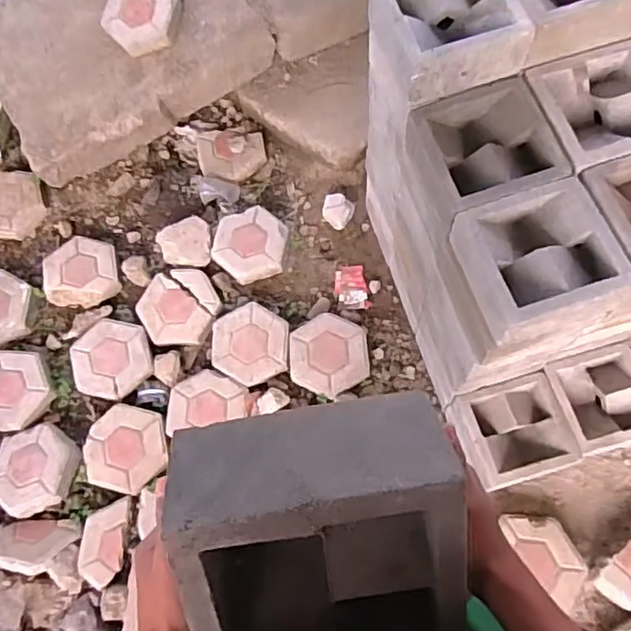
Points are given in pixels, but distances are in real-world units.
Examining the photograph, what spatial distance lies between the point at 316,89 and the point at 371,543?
1.404 m

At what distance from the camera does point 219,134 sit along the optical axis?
5.654 ft

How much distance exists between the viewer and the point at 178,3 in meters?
1.535

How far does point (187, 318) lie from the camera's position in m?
1.553

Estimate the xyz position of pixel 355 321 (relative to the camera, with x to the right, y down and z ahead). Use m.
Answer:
(0.106, 0.015, 1.581)

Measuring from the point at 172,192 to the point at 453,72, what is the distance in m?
1.028

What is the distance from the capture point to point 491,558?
0.462 meters

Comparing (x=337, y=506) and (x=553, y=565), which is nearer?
(x=337, y=506)

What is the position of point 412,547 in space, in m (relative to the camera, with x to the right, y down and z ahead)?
(0.071, 0.171, 0.452)

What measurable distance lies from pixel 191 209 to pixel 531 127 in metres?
1.045

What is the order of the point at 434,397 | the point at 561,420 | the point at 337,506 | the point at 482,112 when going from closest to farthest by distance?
1. the point at 337,506
2. the point at 482,112
3. the point at 561,420
4. the point at 434,397

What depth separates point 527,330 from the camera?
35.02 inches

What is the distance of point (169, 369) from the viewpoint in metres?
1.545

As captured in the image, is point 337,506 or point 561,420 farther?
point 561,420

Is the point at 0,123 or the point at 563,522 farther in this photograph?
the point at 0,123

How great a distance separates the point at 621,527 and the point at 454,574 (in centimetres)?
114.9

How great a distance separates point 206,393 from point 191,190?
60.9 centimetres

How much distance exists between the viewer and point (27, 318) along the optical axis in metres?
1.597

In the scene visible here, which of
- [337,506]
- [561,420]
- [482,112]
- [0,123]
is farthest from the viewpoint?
[0,123]

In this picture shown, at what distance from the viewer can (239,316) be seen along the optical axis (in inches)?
61.08

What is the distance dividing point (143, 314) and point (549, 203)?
1.042 m

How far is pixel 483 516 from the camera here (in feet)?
1.550

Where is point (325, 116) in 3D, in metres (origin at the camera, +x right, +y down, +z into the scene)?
(0.028, -0.547, 1.612)
